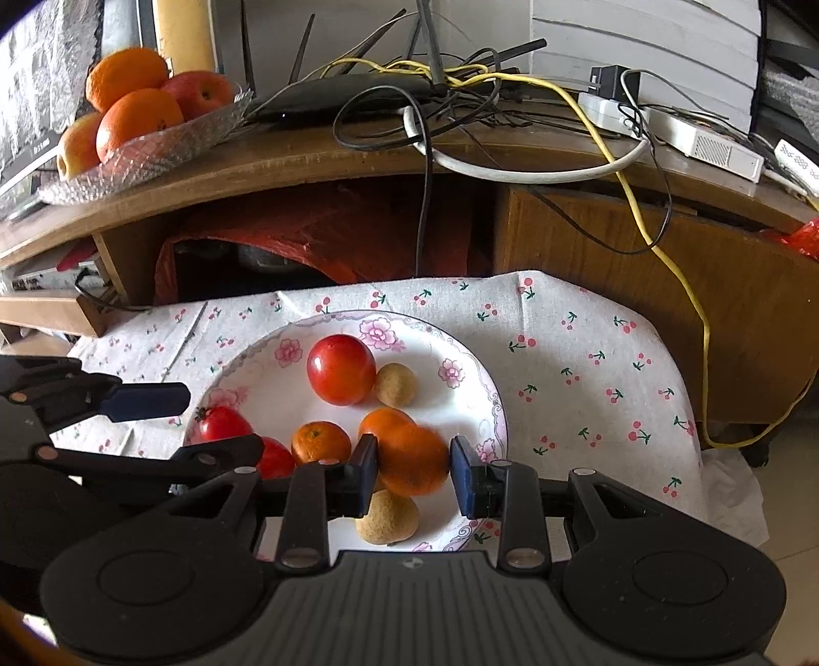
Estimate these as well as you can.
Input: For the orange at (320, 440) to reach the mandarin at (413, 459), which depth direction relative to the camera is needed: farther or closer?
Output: closer
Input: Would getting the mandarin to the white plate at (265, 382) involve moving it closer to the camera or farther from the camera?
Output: farther
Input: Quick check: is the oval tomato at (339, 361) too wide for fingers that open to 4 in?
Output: Nope
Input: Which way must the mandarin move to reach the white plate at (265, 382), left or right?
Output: left
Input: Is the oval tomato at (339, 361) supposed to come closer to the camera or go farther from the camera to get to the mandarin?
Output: closer
